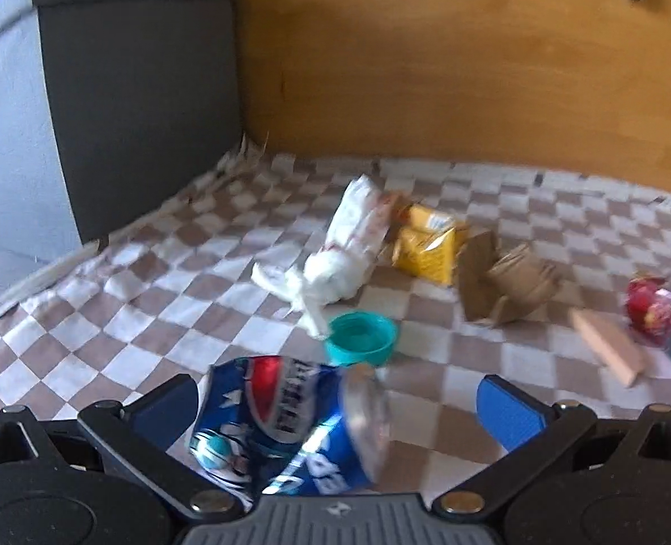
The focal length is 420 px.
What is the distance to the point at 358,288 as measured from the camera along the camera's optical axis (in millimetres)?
355

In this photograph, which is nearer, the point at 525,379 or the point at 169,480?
the point at 169,480

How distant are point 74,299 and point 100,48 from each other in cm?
27.8

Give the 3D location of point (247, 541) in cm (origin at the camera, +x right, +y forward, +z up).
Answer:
(-1.2, 5.0, -3.8)

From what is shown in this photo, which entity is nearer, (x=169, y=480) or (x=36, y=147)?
(x=169, y=480)

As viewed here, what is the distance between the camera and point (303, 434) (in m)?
0.195

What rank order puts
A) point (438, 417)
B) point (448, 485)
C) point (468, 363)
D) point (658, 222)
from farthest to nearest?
point (658, 222)
point (468, 363)
point (438, 417)
point (448, 485)

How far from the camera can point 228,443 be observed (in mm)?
189

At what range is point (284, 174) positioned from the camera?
25.62 inches

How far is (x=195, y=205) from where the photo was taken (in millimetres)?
536

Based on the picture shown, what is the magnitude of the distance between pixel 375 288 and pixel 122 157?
0.334 meters

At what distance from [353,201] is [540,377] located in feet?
0.736

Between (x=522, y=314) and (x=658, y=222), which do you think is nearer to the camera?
(x=522, y=314)

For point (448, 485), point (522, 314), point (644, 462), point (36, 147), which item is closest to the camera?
point (644, 462)

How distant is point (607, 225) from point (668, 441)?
0.489 m

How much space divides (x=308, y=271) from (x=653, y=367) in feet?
0.977

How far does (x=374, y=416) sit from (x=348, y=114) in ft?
1.708

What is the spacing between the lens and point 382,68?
0.559m

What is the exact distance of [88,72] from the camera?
0.367 metres

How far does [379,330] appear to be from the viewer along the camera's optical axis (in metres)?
0.307

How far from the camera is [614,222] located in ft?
1.524

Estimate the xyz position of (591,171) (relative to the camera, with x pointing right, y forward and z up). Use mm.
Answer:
(368, 517, 146)

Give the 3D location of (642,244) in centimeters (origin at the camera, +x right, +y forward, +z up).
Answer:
(38.0, 42.2, 3.7)
